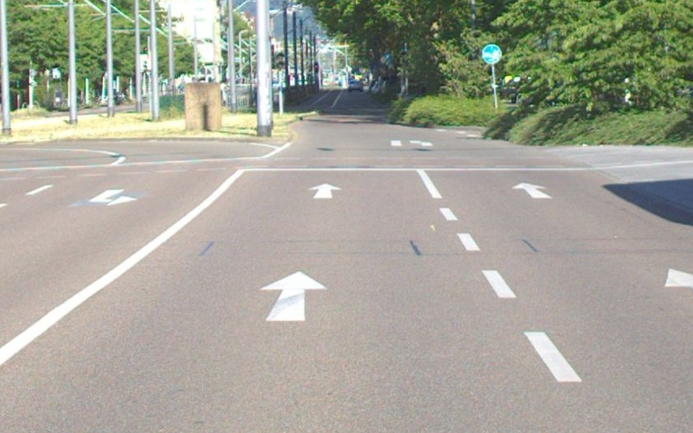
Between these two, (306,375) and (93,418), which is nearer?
(93,418)

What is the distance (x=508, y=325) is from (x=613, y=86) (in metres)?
52.3

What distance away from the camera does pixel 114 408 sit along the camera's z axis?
13093 millimetres

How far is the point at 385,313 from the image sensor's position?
18774 mm

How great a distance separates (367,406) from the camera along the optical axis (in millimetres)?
13244

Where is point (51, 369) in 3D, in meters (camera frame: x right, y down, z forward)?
(-1.56, 0.80, 14.99)

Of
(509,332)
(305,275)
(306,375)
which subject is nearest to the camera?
(306,375)

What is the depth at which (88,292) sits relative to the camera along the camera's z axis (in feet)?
69.2

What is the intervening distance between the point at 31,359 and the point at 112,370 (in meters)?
0.78

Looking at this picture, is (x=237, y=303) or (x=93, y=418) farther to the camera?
(x=237, y=303)

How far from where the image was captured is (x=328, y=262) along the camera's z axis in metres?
24.2

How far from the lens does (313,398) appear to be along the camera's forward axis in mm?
13566

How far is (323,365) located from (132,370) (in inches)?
40.0

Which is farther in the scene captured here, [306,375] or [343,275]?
[343,275]

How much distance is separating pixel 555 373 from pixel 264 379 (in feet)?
5.04

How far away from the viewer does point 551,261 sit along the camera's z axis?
24031mm

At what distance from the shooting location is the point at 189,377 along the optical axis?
14574 millimetres

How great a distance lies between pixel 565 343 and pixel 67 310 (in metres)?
4.15

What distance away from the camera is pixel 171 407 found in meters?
13.2

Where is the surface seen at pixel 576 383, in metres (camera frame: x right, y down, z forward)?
(1.15, 0.83, 14.11)

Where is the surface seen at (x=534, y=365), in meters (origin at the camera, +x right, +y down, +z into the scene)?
(1.00, 0.79, 15.06)

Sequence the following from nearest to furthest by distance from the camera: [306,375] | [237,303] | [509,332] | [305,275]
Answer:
[306,375] → [509,332] → [237,303] → [305,275]

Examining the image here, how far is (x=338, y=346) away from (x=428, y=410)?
3.25m
